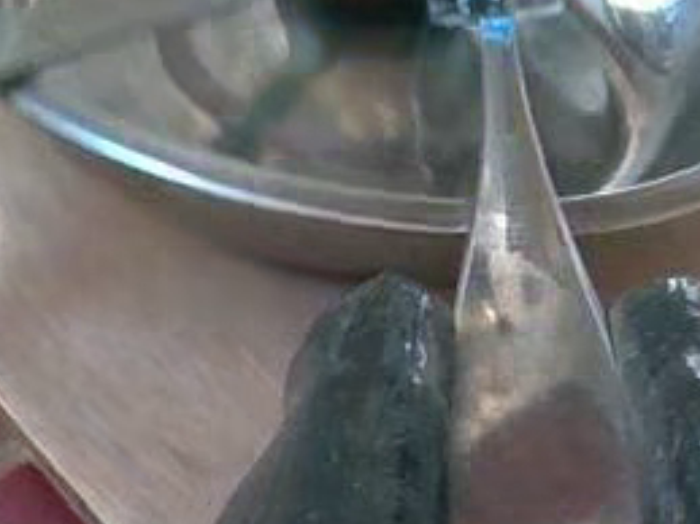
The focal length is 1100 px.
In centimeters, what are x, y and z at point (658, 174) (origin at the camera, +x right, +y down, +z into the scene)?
(4.7, -1.4, 16.4)

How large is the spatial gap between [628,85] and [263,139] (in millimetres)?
66

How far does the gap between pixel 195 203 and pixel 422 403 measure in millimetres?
64

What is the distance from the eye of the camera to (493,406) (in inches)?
3.61

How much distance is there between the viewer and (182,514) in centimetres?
12.1

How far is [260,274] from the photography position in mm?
148

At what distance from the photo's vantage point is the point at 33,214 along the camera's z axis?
0.148m

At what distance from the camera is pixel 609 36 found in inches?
7.76

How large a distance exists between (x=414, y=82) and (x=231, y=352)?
70 mm

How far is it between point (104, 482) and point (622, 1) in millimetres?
131

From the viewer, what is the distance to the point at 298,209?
127 millimetres

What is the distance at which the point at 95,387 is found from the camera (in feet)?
0.431

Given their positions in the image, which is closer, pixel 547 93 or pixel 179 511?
pixel 179 511

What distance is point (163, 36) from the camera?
183 millimetres

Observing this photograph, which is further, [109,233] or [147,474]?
[109,233]

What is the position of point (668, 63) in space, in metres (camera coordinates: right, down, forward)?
(0.056, -0.035, 0.187)

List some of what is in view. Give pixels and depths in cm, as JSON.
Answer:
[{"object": "fork", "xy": [514, 374], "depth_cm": 9.4}]

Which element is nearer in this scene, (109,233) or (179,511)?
(179,511)
